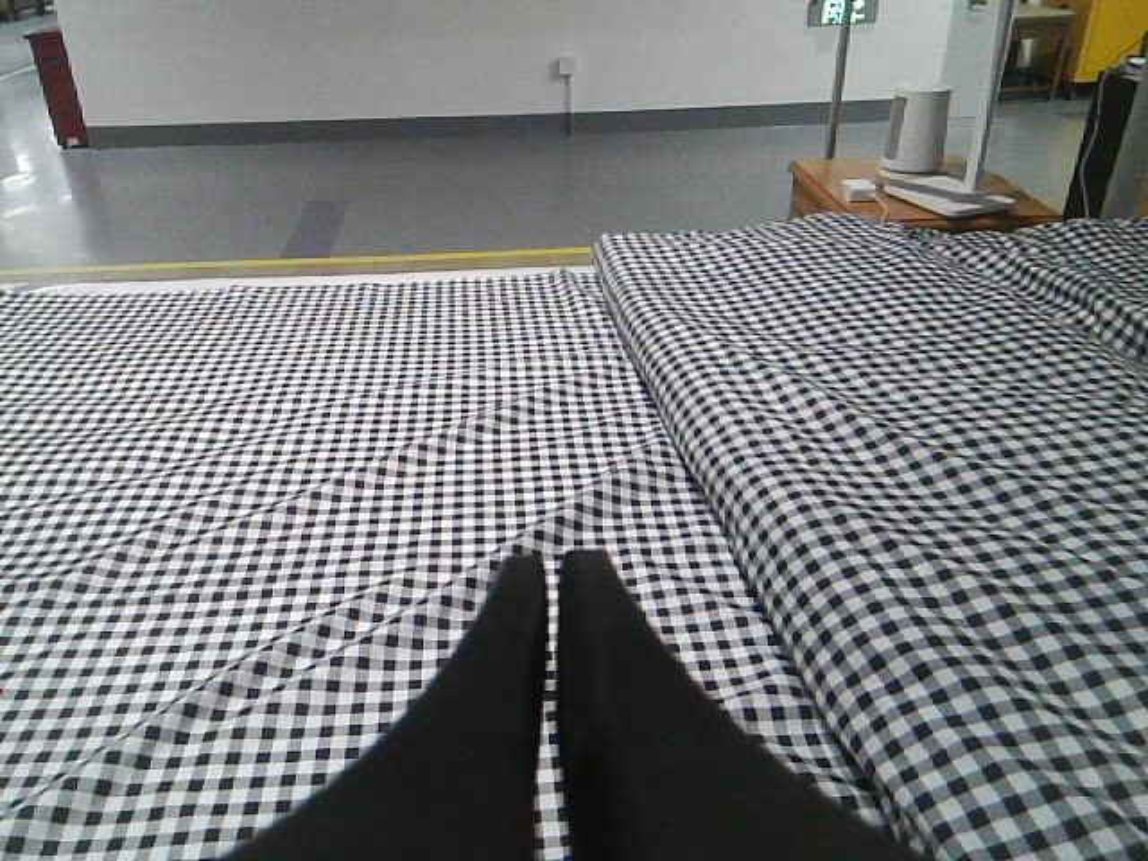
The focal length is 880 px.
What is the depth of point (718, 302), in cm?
118.2
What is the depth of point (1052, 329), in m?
1.031
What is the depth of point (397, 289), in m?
1.449
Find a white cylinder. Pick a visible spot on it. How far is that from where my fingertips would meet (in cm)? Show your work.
Where the fingertips would meet: pixel (555, 612), depth ≈ 12.0 cm
White cylinder: pixel (919, 124), depth ≈ 190.1 cm
Ahead = object depth - fingertip depth = 190.1 - 12.0 = 178.1 cm
Right of the fingertips ≈ 77.6 cm
Down from the fingertips ≈ -59.7 cm
Distance = √(ahead² + right² + down²) = √(178.1² + 77.6² + (-59.7)²) = 203.2 cm
